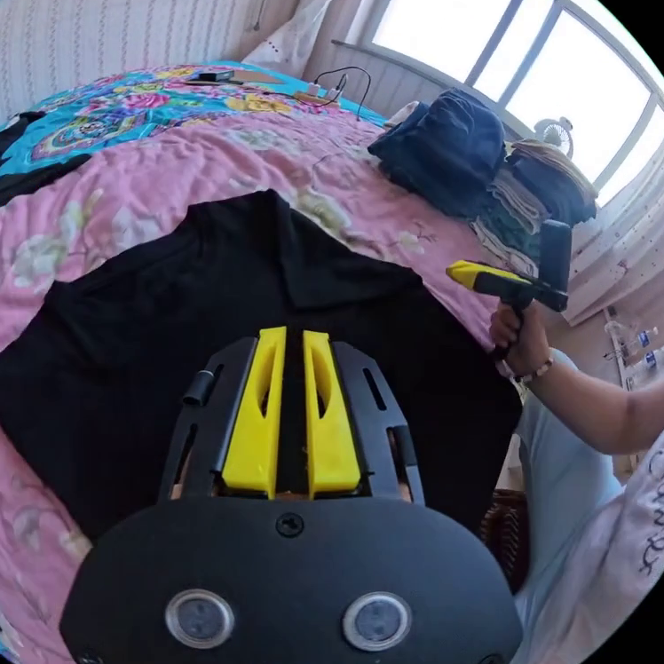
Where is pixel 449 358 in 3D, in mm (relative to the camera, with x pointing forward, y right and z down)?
(320, 159, 35)

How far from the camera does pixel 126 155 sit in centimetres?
28.1

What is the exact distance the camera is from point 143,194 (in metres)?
0.255

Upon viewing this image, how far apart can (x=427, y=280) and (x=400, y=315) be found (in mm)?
107

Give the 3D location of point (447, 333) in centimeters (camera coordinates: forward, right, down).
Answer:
(33.6, 16.4, 0.2)

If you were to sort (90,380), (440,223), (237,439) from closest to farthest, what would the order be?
(237,439) → (90,380) → (440,223)

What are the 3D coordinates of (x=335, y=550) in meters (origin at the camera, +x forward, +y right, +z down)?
(0.041, 0.002, 0.046)

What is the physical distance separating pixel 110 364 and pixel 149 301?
73 mm

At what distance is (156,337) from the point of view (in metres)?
0.192

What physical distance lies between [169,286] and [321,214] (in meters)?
0.258

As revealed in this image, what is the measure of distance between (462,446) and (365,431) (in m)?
0.268

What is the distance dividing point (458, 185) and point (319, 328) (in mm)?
490

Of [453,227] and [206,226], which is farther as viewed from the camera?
[453,227]

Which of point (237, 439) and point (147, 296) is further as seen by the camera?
point (147, 296)

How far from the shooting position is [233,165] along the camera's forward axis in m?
0.352

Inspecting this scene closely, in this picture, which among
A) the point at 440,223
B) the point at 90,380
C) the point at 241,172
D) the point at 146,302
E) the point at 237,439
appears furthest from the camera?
the point at 440,223

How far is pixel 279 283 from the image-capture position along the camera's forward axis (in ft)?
0.902

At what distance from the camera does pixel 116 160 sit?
26.6 cm

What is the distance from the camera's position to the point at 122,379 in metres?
0.163

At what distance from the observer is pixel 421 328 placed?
1.055ft

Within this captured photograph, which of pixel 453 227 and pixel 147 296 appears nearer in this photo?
pixel 147 296

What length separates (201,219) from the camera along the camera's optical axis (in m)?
0.273

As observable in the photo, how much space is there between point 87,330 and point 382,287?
1.110 feet
